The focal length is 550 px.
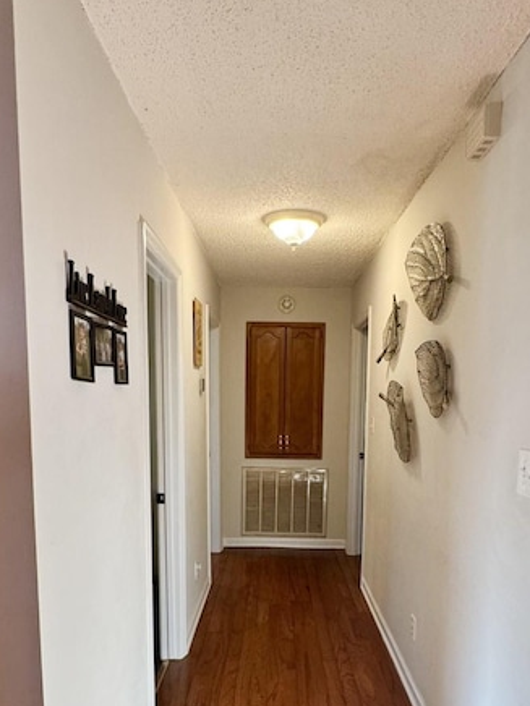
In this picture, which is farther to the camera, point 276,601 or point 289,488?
point 289,488

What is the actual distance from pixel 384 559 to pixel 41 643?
2.47m

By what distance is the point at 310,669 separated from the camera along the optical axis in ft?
8.39

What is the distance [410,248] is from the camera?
105 inches

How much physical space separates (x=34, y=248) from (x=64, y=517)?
582 mm

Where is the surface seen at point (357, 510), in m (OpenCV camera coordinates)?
(0.82, 1.43, 4.71)

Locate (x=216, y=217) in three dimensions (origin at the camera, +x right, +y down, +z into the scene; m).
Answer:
(-0.27, -0.69, 3.33)

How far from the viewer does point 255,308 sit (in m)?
5.13

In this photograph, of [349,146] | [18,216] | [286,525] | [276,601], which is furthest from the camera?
[286,525]

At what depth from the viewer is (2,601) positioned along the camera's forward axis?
1063mm

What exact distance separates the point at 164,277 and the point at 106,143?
96 cm

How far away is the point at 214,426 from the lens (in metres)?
4.45

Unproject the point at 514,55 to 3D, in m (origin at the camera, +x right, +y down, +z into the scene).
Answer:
(0.71, -0.80, 1.79)

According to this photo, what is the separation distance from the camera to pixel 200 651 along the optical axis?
2.75 meters

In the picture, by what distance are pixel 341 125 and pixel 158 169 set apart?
0.78 meters

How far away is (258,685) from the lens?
7.84 ft

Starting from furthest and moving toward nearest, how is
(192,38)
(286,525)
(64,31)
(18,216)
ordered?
(286,525) > (192,38) > (64,31) > (18,216)

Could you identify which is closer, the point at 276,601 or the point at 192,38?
the point at 192,38

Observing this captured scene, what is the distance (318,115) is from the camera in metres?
2.15

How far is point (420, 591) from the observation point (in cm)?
231

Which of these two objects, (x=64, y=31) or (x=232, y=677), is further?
(x=232, y=677)

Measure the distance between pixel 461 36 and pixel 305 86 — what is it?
1.55 feet

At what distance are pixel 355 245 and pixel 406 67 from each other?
200 centimetres
